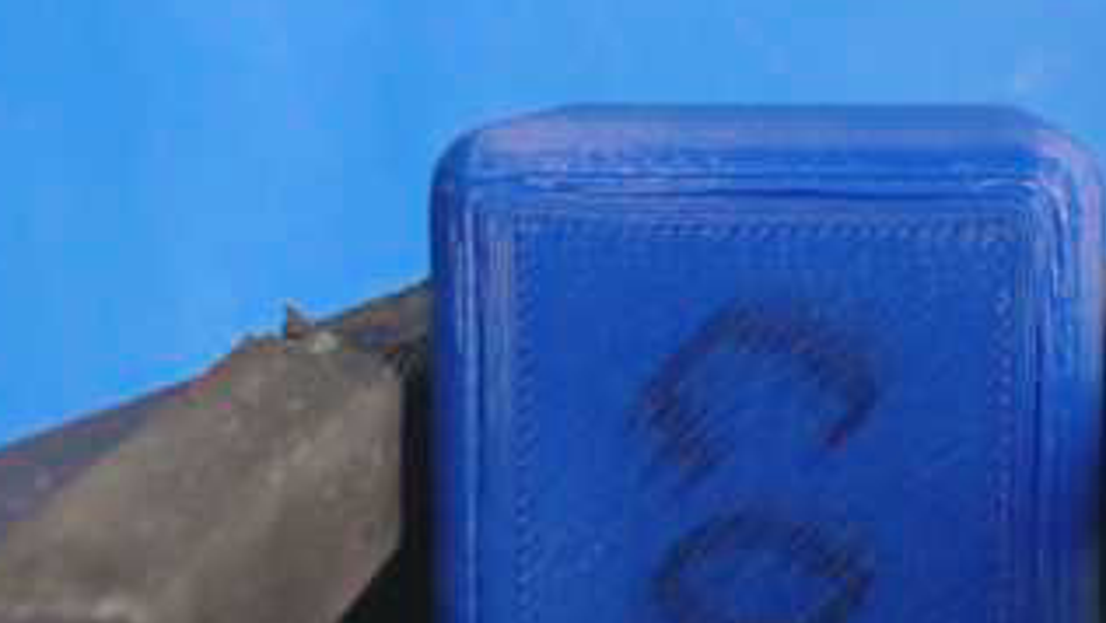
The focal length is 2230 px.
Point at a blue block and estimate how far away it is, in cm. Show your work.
Pixel: (768, 456)
Opposite edges: (435, 460), (1097, 460)
Size in the image = 1097 − 435 = 662 px
Actual size ≈ 3.8 cm
Distance = focal length × actual size / size in the image = 2230 × 3.8 / 662 = 12.8 cm
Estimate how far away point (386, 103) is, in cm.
35.8
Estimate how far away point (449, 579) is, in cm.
12.8
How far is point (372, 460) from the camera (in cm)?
12.3
